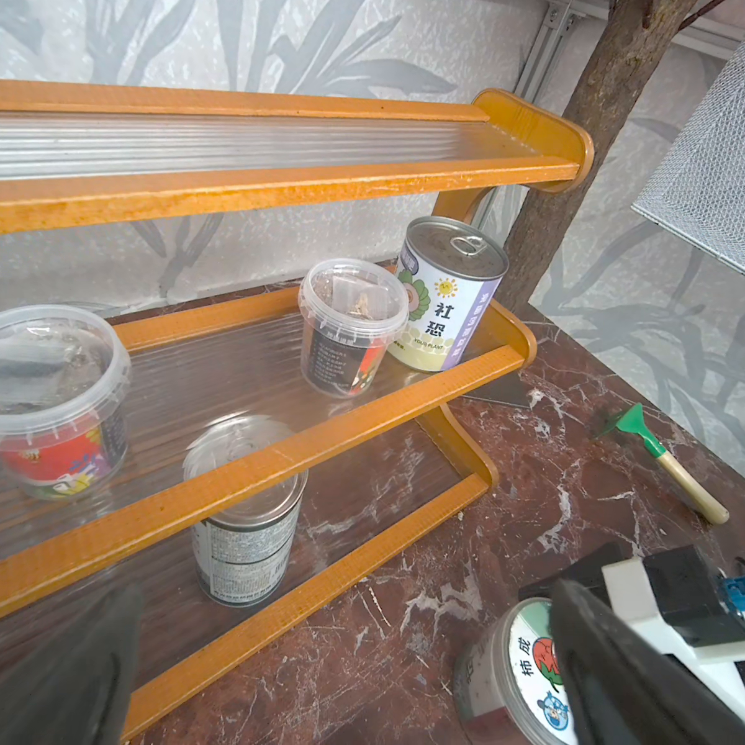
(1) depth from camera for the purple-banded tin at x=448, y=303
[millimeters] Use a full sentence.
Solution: Seen from the camera, the purple-banded tin at x=448, y=303 lies at a depth of 284 millimeters.
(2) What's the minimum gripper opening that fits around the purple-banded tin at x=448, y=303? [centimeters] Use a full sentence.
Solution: From the image, the width of the purple-banded tin at x=448, y=303 is estimated at 6.6 centimeters.
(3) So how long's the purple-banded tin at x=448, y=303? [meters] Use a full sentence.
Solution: Measured end to end, the purple-banded tin at x=448, y=303 is approximately 0.109 meters.
